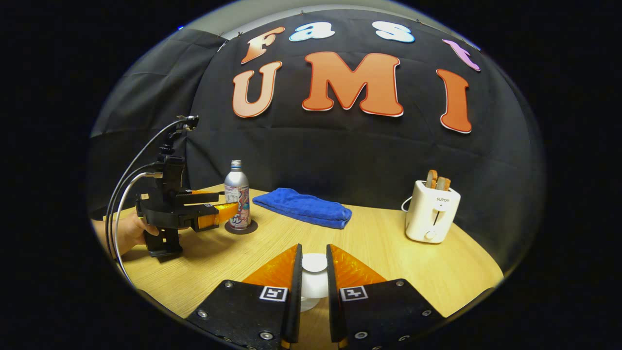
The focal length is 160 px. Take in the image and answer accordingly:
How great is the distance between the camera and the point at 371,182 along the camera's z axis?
1.700ft

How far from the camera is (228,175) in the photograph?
0.341 metres

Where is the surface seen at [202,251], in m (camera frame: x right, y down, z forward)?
(-0.246, 0.184, 0.238)

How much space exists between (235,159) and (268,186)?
230 millimetres

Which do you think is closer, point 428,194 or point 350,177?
point 428,194

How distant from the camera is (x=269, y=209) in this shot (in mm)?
526

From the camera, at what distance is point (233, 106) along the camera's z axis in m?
0.585

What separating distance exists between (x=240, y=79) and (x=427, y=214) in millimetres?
937

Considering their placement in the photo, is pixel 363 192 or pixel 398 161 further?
pixel 363 192

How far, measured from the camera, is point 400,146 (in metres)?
0.433

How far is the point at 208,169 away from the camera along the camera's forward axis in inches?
28.85

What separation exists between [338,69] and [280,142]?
15.32 inches

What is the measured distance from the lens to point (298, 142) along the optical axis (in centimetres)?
54.8

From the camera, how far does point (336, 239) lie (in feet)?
1.189

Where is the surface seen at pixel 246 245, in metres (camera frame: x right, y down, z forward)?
(-0.155, 0.176, 0.302)

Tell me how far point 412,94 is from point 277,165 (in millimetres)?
593

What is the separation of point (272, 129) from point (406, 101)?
0.504 metres

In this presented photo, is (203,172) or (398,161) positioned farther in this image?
(203,172)

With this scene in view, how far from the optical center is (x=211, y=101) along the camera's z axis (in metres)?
0.629

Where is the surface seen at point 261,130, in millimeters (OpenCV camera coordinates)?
(-209, -227, 576)

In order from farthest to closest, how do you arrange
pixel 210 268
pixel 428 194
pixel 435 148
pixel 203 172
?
1. pixel 203 172
2. pixel 435 148
3. pixel 428 194
4. pixel 210 268

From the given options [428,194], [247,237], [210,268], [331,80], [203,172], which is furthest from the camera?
[203,172]

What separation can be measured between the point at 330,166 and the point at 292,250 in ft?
1.442
